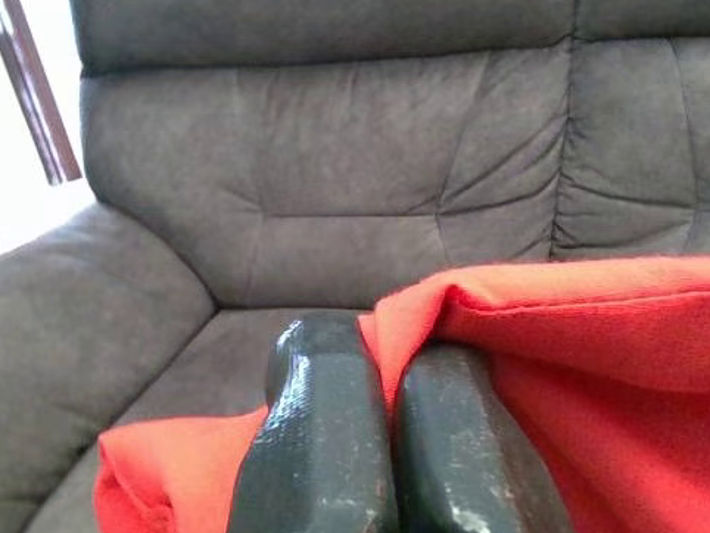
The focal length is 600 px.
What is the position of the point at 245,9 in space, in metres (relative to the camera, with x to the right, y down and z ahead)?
(-0.132, -0.307, 0.728)

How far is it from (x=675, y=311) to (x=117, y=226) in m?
0.825

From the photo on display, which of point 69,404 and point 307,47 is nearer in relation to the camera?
point 69,404

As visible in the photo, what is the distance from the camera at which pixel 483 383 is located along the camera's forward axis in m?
0.070

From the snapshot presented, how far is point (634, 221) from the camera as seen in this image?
2.303 ft

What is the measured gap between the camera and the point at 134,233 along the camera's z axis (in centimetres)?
80.5

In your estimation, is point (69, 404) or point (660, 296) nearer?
point (660, 296)

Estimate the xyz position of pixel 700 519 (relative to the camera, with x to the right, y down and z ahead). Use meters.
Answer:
(0.050, 0.037, 0.086)

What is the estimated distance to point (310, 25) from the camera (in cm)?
72.3

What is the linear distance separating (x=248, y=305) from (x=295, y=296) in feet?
0.237

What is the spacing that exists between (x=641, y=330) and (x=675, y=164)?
690 mm

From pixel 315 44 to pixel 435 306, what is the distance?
0.717 metres

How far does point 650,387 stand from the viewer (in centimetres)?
8.5

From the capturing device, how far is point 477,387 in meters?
0.068

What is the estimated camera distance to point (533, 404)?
8.5 cm

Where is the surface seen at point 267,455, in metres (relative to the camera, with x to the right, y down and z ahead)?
(-0.009, 0.019, 0.060)

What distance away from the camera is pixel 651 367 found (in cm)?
8.2

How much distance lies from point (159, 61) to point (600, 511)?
32.39 inches

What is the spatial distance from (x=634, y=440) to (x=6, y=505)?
1.828 feet

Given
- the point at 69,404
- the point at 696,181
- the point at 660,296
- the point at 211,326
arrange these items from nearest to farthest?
1. the point at 660,296
2. the point at 69,404
3. the point at 696,181
4. the point at 211,326

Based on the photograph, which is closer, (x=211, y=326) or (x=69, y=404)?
(x=69, y=404)

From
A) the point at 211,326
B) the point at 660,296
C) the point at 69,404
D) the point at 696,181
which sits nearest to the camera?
the point at 660,296

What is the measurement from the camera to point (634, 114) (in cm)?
68.7
